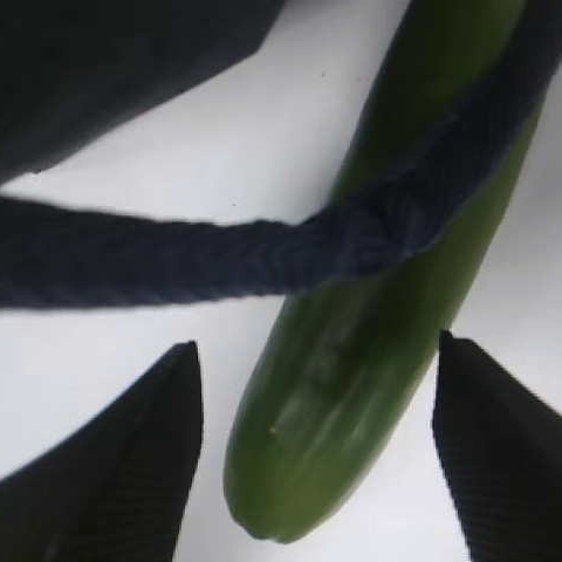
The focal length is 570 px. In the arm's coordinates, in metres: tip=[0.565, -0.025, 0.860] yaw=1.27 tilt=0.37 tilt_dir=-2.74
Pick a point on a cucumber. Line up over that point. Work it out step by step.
Cucumber: pixel (399, 317)
Going straight down, the gripper lands at: (337, 351)
Error right in the picture ≈ 0.015 m
Error up in the picture ≈ 0.008 m
Picture right, in the arm's axes = (cos(yaw), sin(yaw)) = (cos(1.27), sin(1.27)) = (0.296, 0.955)
Picture up, in the arm's axes = (-sin(yaw), cos(yaw)) = (-0.955, 0.296)
Move = error right × picture right + error up × picture up = 0.015 × (0.296, 0.955) + 0.008 × (-0.955, 0.296) = (-0.003, 0.017) m
New position = tip + move = (0.565, -0.025) + (-0.003, 0.017) = (0.562, -0.008) m
Distance to move = √((-0.003)² + 0.017²) = 0.017 m
Lined up to begin with (within 0.02 m)? 0.017 < 0.02, so yes
